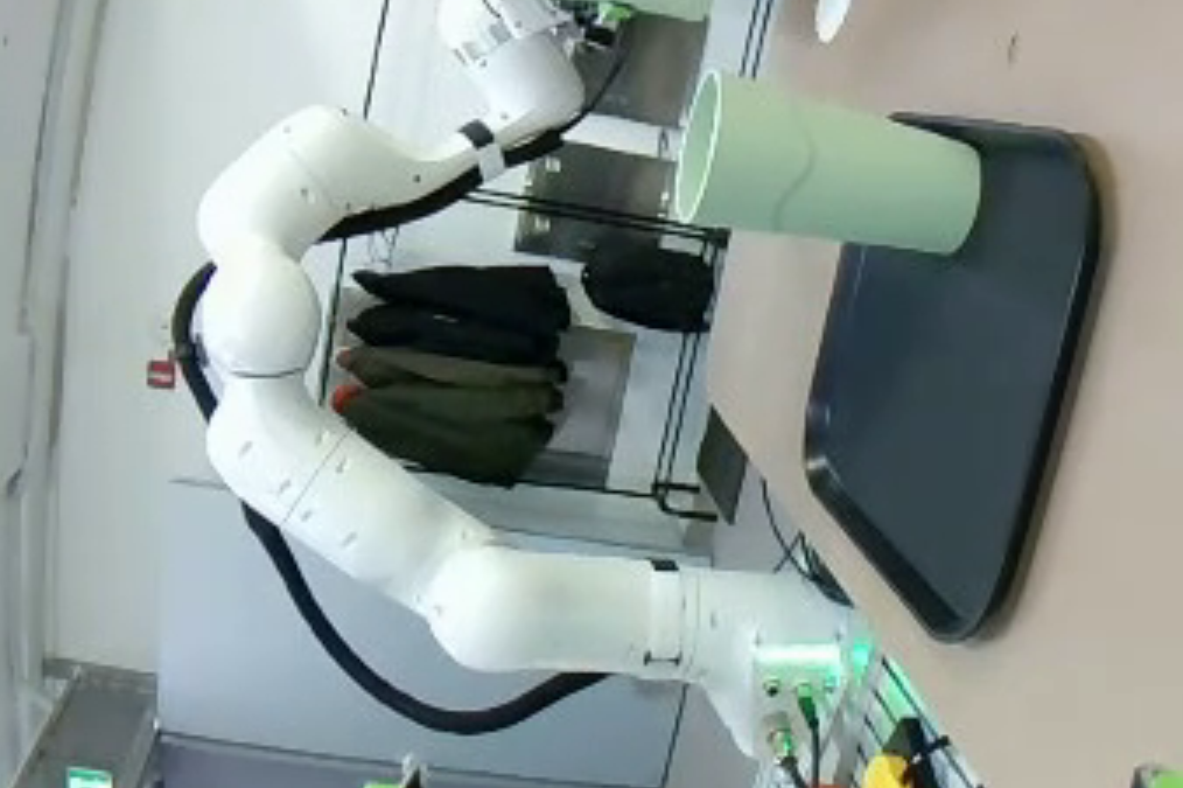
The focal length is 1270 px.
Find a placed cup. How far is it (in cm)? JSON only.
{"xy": [778, 159], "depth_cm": 65.0}
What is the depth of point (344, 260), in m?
4.245
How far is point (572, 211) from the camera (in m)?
4.550
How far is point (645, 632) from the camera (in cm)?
112.7
